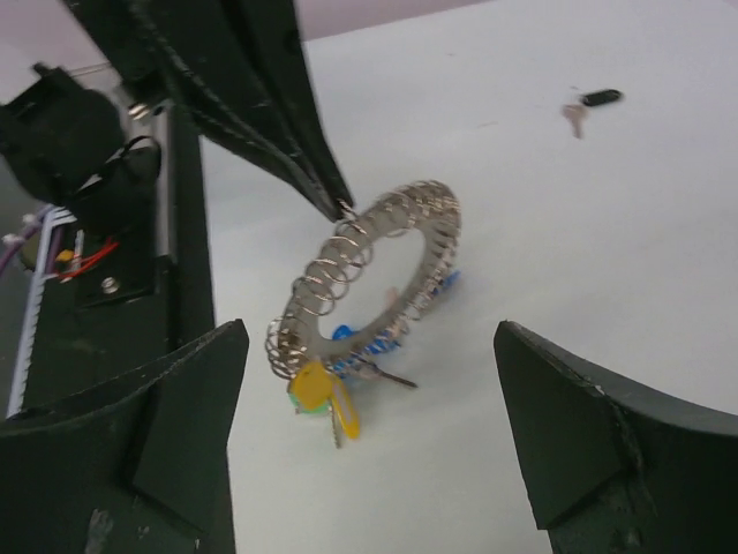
Operator: Range to pixel (318, 515)?
Robot: 302mm.
Operator: How far is pixel (318, 515) away from pixel (502, 37)?
Robot: 587mm.
Operator: Tell me the distance between pixel (132, 466) and pixel (277, 202).
Robot: 399mm.
